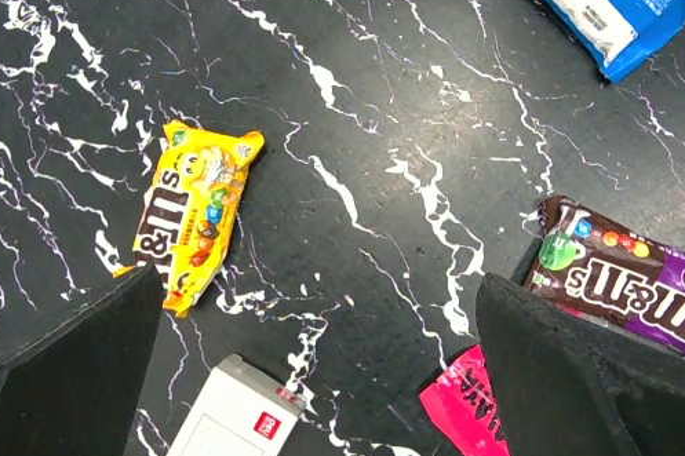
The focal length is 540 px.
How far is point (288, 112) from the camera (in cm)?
33.6
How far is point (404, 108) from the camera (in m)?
0.33
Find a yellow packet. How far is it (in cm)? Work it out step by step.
Location: (196, 211)
Endpoints: (145, 198), (232, 228)
Span in the image = sqrt((232 - 145)^2 + (228 - 198)^2) = 92 px
True span ≈ 5.5 cm
Distance from the camera = focal length * true span / span in the image = 540 * 5.5 / 92 = 32.3 cm
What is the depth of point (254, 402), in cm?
29.8
